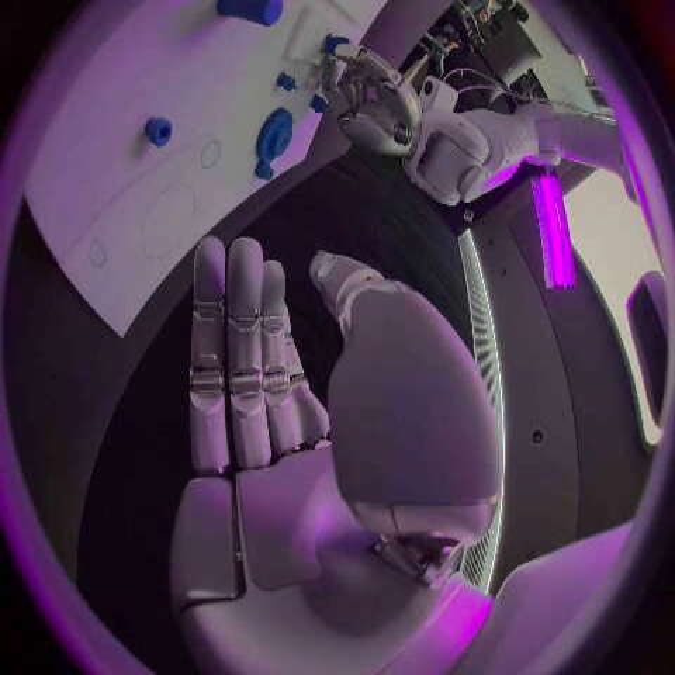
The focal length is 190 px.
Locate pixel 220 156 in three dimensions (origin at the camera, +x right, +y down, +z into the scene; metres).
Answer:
(-0.112, -0.145, 0.137)

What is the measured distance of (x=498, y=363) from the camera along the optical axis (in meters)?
1.114

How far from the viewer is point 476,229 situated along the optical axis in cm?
196.1

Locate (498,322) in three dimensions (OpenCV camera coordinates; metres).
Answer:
(1.401, -0.104, 1.241)

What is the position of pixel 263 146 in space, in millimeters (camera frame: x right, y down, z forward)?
(-82, -184, 176)

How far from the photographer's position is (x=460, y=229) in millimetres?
2210

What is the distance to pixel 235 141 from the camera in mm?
141

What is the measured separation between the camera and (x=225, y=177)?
16.7 centimetres

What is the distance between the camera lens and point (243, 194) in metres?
0.225

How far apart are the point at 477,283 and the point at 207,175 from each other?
7.344 ft

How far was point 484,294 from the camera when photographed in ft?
4.876

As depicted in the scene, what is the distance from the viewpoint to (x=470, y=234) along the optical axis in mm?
2036

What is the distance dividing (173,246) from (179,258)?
2.1 cm

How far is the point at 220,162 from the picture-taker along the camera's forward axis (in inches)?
5.60
